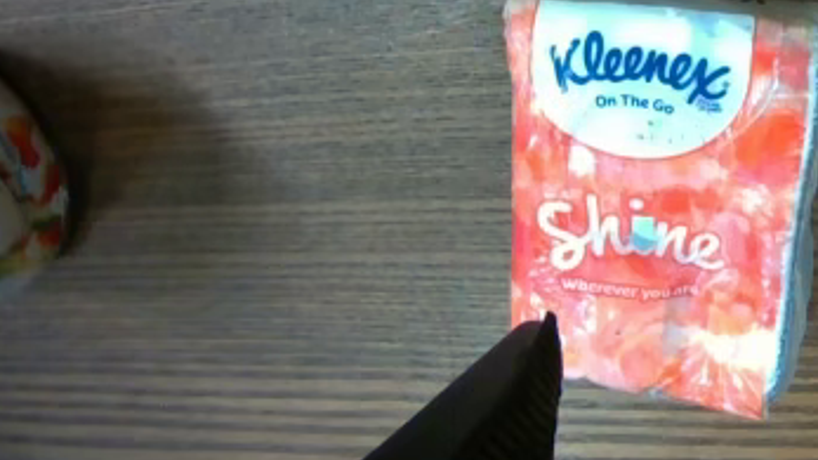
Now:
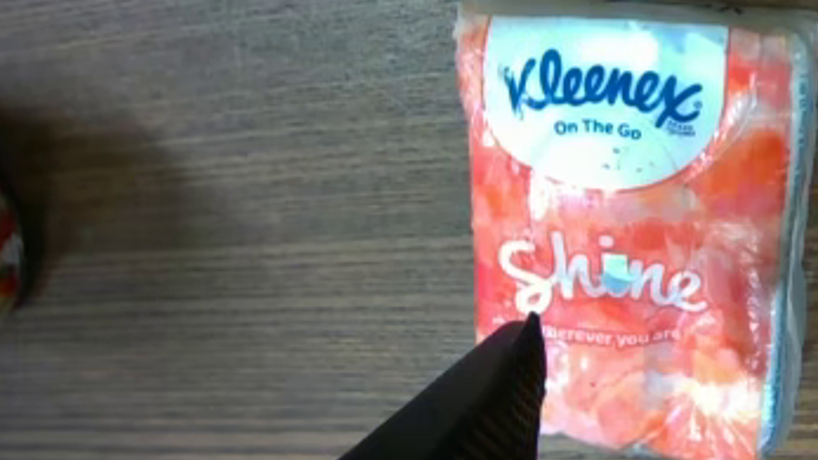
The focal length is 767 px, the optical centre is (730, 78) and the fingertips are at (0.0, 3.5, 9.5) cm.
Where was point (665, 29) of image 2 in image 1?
[699, 16]
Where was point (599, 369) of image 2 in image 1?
[624, 319]
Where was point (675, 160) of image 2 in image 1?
[703, 133]
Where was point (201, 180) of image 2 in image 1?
[243, 141]
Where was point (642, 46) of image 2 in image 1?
[677, 30]
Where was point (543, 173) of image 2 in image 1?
[582, 141]
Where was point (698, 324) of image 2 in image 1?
[715, 281]
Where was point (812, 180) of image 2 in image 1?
out of view
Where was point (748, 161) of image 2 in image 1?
[768, 136]
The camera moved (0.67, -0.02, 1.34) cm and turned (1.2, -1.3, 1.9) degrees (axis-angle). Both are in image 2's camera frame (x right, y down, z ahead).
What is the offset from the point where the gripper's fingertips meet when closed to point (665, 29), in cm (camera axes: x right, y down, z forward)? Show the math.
Match in image 1: (699, 16)
Lens distortion: small
Corrected for the turn = (699, 16) rotated by (-1.2, 1.3, -1.9) degrees = (715, 33)
Shift in x = 715 - 665 = 50 px
Pixels from centre = 715 - 730 = -15 px
Depth = (focal length * move right - pixels from centre * move ahead) / shift = (767 * 0.67 - (-15) * 1.34) / 50 = (513.89 - (-20.1)) / 50 = 533.99 / 50 = 10.7 cm
Right of the camera = (x - centre x) * depth / focal length = (665 - 730) * 10.7 / 767 = -0.9 cm
Down from the camera = (y - centre y) * depth / focal length = (29 - 78) * 10.7 / 767 = -0.7 cm
From the fingertips = (right, down, depth) - fingertips = (-0.9, -0.7, 10.7) - (0.0, 3.5, 9.5) = (-0.9, -4.2, 1.2) cm
Between the fingers? no
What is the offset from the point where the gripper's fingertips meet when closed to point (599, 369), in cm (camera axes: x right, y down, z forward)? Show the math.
Match in image 1: (624, 319)
Lens distortion: small
Corrected for the turn = (624, 319) rotated by (-1.2, 1.3, -1.9) degrees = (649, 339)
Shift in x = 649 - 599 = 50 px
Pixels from centre = 649 - 730 = -81 px
Depth = (focal length * move right - pixels from centre * move ahead) / shift = (767 * 0.67 - (-81) * 1.34) / 50 = (513.89 - (-108.54)) / 50 = 622.43 / 50 = 12.4 cm
Right of the camera = (x - centre x) * depth / focal length = (599 - 730) * 12.4 / 767 = -2.1 cm
Down from the camera = (y - centre y) * depth / focal length = (369 - 78) * 12.4 / 767 = 4.7 cm
From the fingertips = (right, down, depth) - fingertips = (-2.1, 4.7, 12.4) - (0.0, 3.5, 9.5) = (-2.1, 1.2, 2.9) cm
Between the fingers? no
